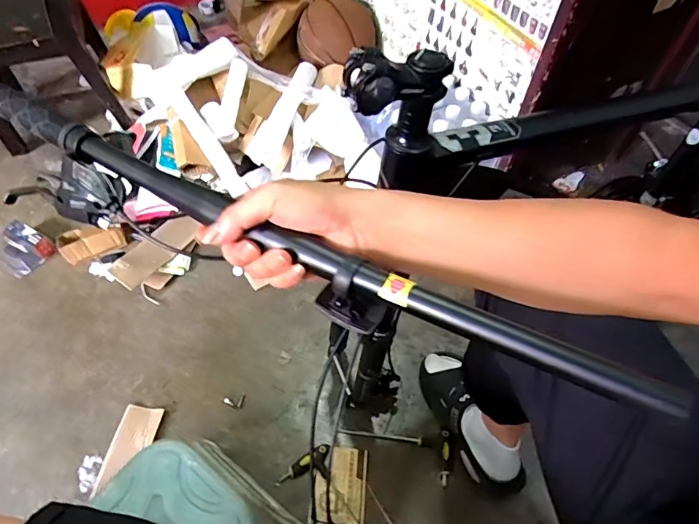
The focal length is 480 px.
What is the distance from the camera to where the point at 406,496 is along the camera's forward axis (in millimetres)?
839

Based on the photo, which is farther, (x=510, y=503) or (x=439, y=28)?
(x=439, y=28)

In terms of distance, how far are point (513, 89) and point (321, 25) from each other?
0.574m

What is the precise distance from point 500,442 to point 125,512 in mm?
543

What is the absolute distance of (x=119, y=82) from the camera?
1.285m

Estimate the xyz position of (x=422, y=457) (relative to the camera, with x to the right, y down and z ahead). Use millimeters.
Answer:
(133, 356, 872)

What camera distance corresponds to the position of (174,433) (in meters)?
0.890

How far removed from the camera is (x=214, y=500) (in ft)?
2.059

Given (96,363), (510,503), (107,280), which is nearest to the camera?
(510,503)

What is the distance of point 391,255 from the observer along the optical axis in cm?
37.5

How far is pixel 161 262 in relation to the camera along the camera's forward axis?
1.045 meters

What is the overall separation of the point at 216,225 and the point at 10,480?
80.8cm

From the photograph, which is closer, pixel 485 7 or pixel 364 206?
pixel 364 206

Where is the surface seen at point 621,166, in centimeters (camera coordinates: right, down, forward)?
(78.3, -27.4, 138.8)

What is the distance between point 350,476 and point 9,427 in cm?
64.5

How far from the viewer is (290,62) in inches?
55.26

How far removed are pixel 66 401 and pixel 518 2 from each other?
46.59 inches

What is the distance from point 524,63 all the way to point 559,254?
0.801m

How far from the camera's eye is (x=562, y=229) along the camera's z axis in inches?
14.33

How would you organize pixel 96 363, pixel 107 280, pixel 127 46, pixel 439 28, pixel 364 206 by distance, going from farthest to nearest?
pixel 127 46 > pixel 439 28 > pixel 107 280 > pixel 96 363 > pixel 364 206

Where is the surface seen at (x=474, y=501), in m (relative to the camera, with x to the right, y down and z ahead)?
(0.218, 0.417, 0.837)

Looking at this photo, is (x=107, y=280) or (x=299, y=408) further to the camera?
(x=107, y=280)

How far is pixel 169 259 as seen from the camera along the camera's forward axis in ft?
3.449
